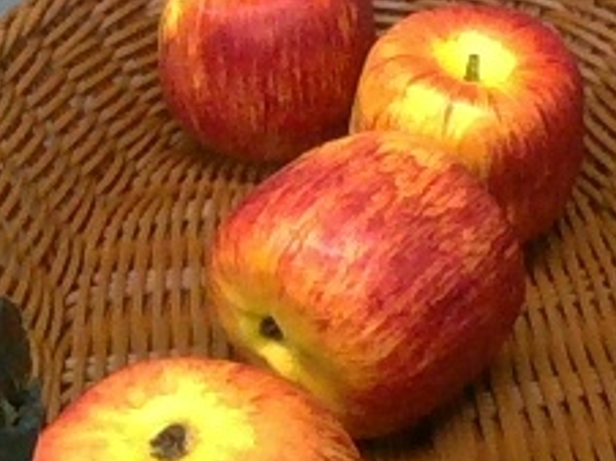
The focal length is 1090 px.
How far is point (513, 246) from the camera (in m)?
0.26
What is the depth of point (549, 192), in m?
0.30
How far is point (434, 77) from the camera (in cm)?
29.5
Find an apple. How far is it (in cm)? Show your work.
Location: (363, 271)
Edges: (270, 178), (471, 379)
Apparent size = sqrt((471 - 270)^2 + (379 - 178)^2) = 284 px
Real size ≈ 6.5 cm
Depth = focal length * real size / apparent size = 1090 * 6.5 / 284 = 24.9 cm
